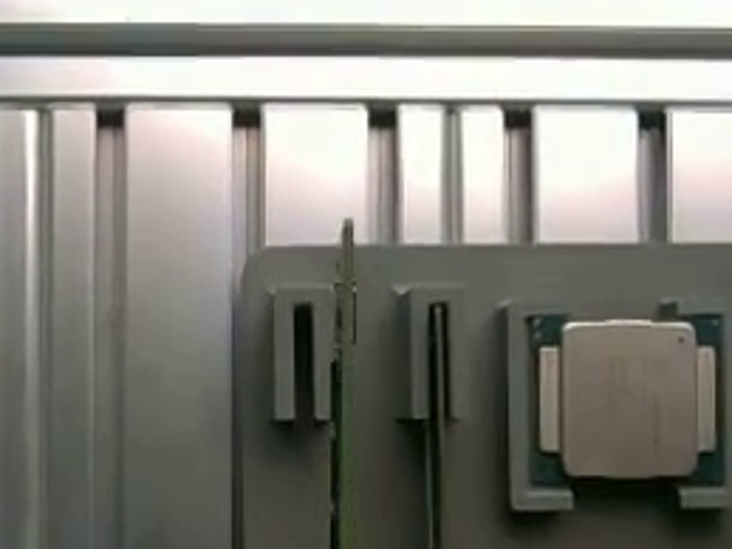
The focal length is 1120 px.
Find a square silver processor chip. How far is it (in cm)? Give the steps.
Location: (631, 411)
Opposite edges: (631, 321), (631, 476)
Apparent size = 476 − 321 = 155 px
Real size ≈ 4.2 cm
Depth = focal length × real size / apparent size = 1120 × 4.2 / 155 = 30.3 cm
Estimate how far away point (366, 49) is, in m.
0.330
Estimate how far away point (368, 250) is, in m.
0.319
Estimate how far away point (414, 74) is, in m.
0.327
